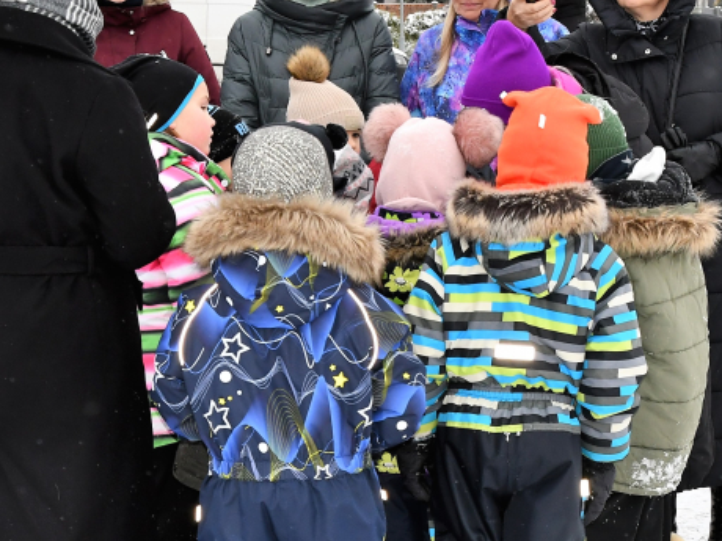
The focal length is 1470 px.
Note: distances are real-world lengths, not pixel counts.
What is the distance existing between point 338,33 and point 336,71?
0.48 feet

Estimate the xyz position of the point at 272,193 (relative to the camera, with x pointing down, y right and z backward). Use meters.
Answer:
(-0.17, -0.20, -3.34)

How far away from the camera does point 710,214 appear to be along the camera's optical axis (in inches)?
153

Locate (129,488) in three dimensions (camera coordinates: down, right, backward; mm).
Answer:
(523, -554, -3536)

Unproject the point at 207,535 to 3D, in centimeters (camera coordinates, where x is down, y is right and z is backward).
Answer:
(61, -35, -339)

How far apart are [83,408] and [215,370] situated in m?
0.35

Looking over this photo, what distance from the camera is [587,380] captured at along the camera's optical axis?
357 cm

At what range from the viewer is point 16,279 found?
3398 mm

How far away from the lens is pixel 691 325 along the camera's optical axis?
3.86 meters

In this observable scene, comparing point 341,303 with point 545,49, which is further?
point 545,49

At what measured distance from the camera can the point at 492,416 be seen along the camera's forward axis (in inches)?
139

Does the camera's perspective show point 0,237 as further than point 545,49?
No

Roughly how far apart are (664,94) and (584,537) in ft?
5.60

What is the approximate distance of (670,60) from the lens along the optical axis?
476 centimetres

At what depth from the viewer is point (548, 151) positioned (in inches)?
141

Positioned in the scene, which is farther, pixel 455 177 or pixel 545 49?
pixel 545 49

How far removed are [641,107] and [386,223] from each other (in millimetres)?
1010

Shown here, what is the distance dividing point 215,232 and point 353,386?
0.47 m

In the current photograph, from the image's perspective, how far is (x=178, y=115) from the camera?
3846 mm

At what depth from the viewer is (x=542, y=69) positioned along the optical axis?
3746 millimetres

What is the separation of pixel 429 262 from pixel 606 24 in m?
1.46
